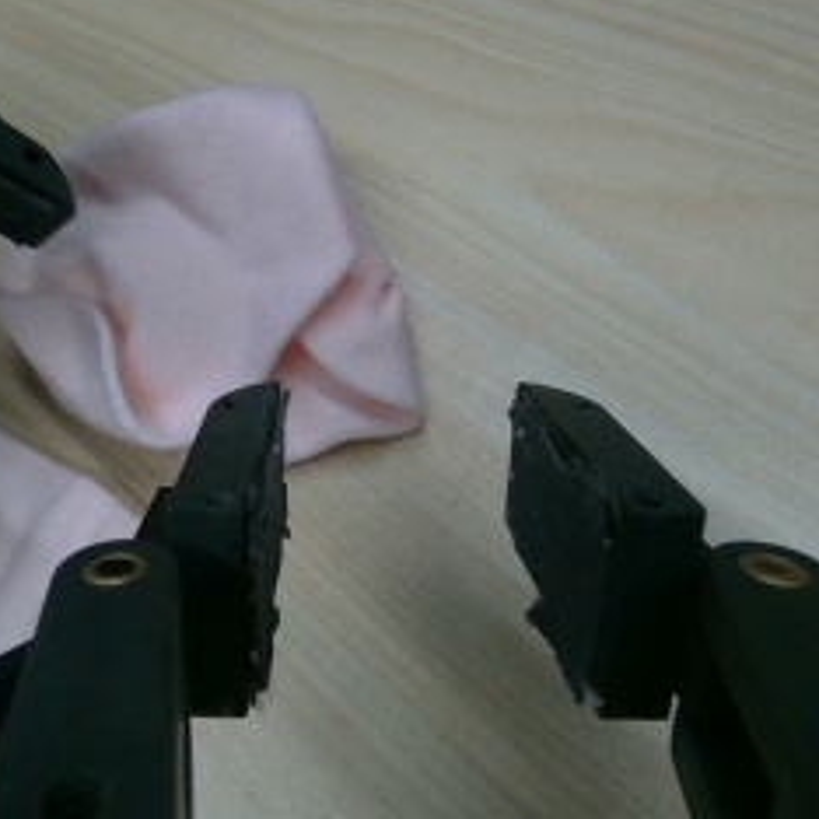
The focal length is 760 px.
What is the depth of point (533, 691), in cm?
11.9
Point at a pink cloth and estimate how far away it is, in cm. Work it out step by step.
Position in the image: (211, 285)
Edges: (49, 385), (357, 227)
Span in the image = sqrt((357 - 49)**2 + (385 - 227)**2) = 346 px
Physical span ~ 6.8 cm
Distance from the camera = focal length * physical span / span in the image = 760 * 6.8 / 346 = 14.9 cm
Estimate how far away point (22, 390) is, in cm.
16.8
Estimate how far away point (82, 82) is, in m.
0.215
